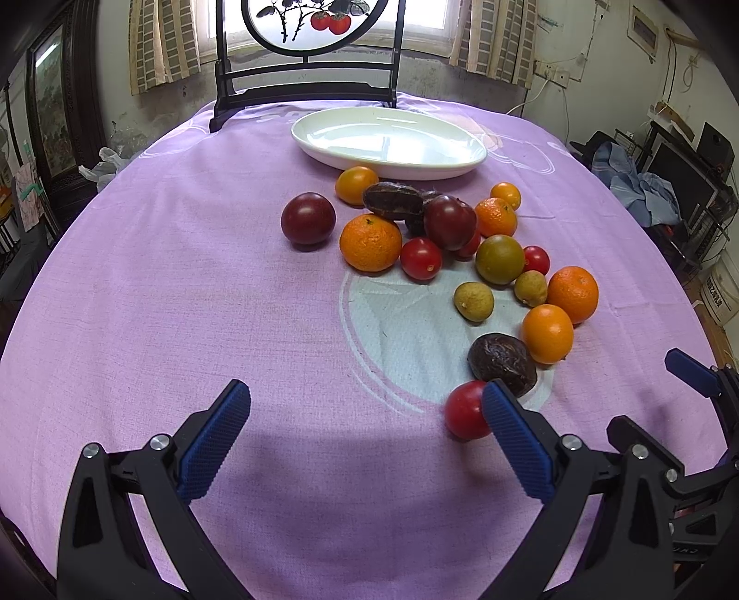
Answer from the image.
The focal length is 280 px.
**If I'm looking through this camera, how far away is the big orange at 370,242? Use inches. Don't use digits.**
Seven inches

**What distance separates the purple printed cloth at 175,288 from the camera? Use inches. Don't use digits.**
Seven inches

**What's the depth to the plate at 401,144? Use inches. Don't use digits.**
Fourteen inches

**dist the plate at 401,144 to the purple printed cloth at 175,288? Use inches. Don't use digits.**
Thirteen inches

